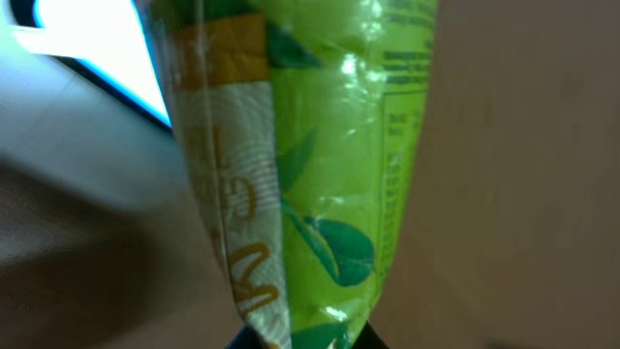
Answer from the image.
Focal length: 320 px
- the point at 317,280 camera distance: 6.3 centimetres.
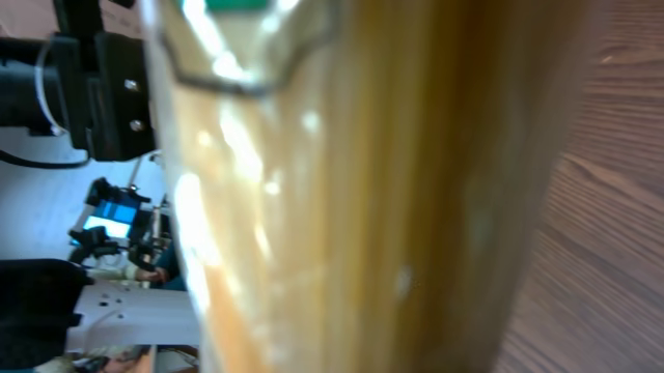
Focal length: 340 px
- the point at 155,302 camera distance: 38.7 centimetres.
